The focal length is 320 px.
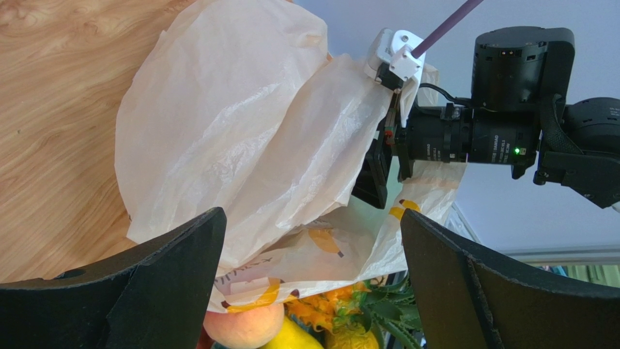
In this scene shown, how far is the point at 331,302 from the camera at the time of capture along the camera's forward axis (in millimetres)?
304

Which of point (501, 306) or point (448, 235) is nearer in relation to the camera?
point (501, 306)

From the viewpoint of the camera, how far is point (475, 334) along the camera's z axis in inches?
3.15

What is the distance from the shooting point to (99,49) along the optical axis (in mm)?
311

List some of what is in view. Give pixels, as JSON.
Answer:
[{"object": "bag", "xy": [233, 131]}]

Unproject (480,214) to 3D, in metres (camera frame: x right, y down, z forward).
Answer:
(0.404, 0.089, 0.760)

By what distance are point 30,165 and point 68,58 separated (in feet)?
0.353

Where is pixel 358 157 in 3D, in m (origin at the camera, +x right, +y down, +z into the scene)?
(0.033, -0.015, 0.238)

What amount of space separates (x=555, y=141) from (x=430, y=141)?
0.089 m

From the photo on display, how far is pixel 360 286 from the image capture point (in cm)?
31.3

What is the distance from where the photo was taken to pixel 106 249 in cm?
28.0

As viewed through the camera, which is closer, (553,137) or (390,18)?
(553,137)

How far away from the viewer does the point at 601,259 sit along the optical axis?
68.1 cm

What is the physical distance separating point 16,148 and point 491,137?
1.276ft

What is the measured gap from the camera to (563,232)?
27.27 inches

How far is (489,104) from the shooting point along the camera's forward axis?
25.2cm

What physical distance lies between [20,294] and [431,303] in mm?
110

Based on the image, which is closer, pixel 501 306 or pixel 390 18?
pixel 501 306
